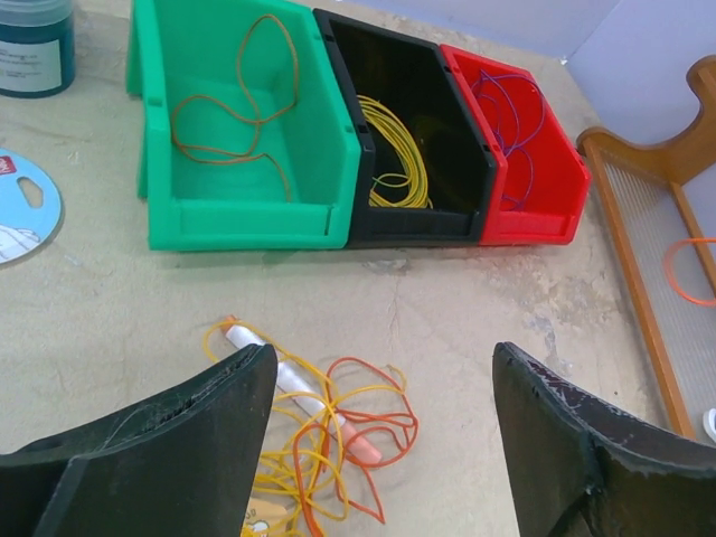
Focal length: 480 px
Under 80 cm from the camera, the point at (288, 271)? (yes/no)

yes

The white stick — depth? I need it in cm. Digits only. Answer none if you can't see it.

28.7

